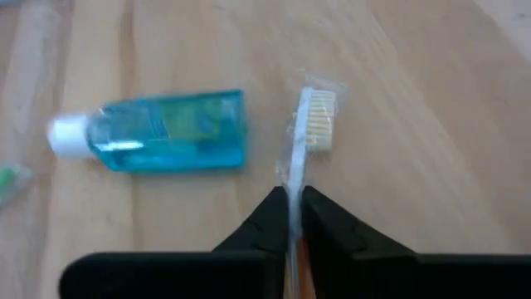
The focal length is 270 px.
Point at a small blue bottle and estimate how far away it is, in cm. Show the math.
Location: (158, 130)
Endpoints: (50, 145), (246, 128)
Size in the image = sqrt((246 - 50)^2 + (145 - 128)^2) = 197 px
Physical size: about 8.3 cm
Distance from the camera = focal length * physical size / size in the image = 270 * 8.3 / 197 = 11.4 cm
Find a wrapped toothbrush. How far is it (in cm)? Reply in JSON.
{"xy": [309, 124], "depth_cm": 10.9}
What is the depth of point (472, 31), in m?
0.12
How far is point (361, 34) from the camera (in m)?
0.12
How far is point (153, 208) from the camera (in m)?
0.11
